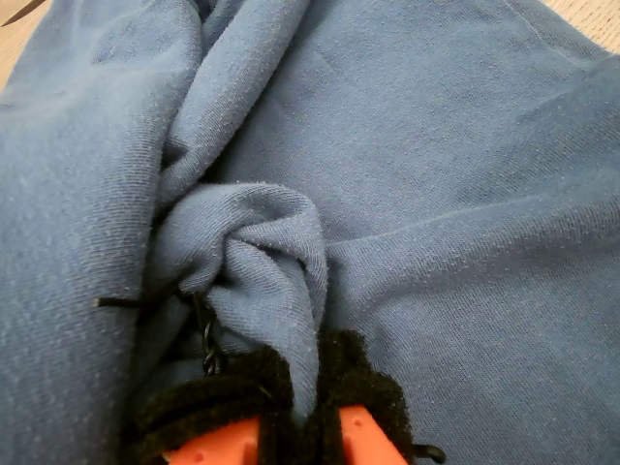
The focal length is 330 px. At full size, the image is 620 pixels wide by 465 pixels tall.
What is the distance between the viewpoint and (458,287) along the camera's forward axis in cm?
10.1

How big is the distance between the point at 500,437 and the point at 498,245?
0.052 metres

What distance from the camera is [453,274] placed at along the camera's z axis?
0.099 meters

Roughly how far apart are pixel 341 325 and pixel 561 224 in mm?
70

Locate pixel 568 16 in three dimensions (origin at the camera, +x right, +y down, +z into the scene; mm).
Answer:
(108, -81, 121)

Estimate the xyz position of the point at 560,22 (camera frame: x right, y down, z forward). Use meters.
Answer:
(0.104, -0.078, 0.120)

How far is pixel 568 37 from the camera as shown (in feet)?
0.386

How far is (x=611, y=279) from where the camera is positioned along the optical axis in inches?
3.65

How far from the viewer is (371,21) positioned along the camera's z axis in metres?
0.138

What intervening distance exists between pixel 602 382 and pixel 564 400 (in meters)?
0.011

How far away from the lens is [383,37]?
0.137 metres

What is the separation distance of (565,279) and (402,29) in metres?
0.110

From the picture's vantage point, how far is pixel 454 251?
0.098 meters

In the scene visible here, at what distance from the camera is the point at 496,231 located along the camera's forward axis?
0.097 meters

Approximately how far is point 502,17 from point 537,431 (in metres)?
0.144

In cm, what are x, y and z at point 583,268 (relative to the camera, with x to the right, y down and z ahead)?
(8.8, 1.1, 9.5)

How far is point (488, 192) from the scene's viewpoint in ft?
0.357
